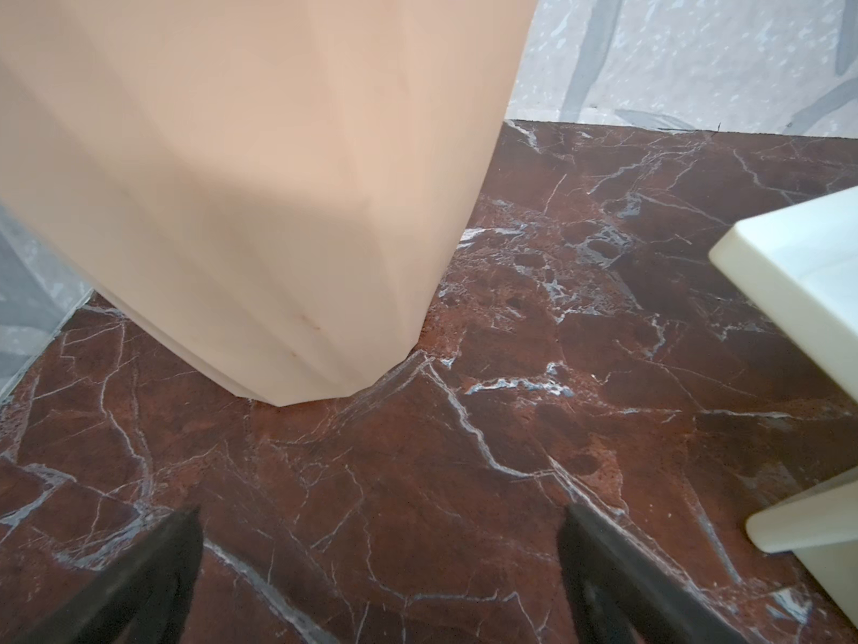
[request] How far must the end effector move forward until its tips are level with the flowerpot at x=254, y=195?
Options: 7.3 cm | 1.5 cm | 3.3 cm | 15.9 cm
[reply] 1.5 cm
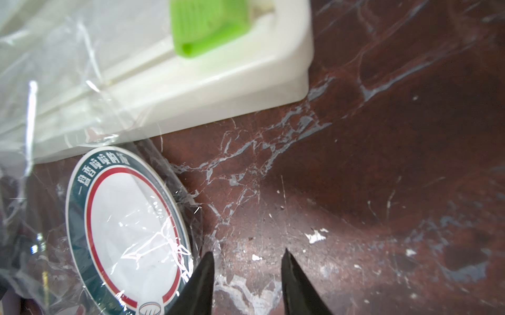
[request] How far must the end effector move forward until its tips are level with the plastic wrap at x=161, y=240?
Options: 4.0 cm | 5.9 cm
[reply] 5.9 cm
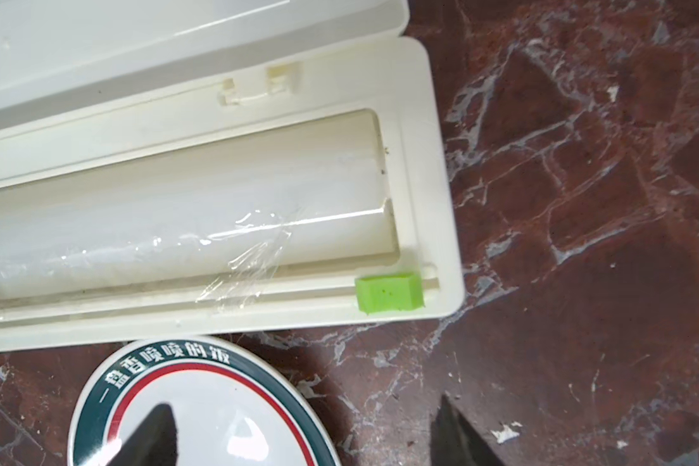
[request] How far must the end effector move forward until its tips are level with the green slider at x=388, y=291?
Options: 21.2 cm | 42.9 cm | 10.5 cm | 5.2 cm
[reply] 5.2 cm
